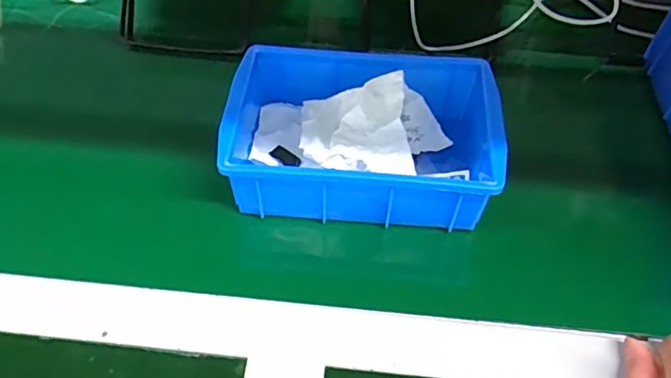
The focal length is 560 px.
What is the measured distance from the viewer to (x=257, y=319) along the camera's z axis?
37.9 cm

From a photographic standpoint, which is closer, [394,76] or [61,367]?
[61,367]

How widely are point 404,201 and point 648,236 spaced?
0.257 m

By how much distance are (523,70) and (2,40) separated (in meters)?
0.600

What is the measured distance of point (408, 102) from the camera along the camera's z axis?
45.1 cm

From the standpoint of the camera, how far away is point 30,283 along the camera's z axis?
0.388m

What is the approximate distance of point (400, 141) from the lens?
0.429 metres

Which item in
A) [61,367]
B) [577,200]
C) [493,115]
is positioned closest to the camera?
[61,367]

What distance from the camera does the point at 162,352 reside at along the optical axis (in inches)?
14.25

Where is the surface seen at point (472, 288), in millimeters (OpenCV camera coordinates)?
(166, 121, 676)

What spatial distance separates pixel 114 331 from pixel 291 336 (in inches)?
4.63

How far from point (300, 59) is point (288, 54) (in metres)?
0.011

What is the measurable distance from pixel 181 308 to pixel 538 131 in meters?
0.437

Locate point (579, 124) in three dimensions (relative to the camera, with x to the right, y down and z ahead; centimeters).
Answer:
(25.7, -6.8, 58.6)

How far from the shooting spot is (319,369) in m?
0.357

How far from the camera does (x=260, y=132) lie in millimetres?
459

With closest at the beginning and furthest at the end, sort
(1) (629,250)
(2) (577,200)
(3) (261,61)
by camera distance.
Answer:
1. (3) (261,61)
2. (1) (629,250)
3. (2) (577,200)

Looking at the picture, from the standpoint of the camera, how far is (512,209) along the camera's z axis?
649 millimetres

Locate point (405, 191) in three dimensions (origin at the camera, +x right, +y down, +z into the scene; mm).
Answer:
(49, 2, 387)

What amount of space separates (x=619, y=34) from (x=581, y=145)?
4.84 inches

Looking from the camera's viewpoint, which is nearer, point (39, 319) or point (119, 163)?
point (39, 319)

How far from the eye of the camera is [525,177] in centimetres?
63.8
